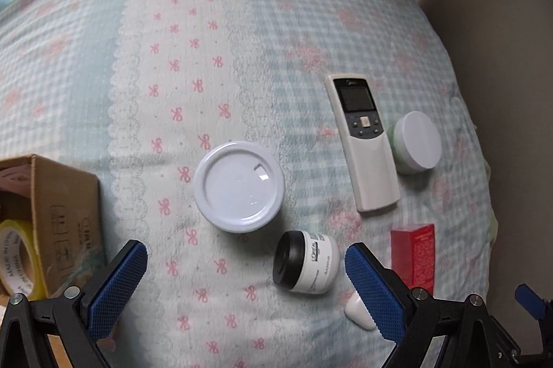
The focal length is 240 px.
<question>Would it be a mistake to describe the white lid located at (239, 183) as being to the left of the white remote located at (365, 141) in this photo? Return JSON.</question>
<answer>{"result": "no"}</answer>
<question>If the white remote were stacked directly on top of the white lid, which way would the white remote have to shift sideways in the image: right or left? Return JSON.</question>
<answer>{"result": "left"}</answer>
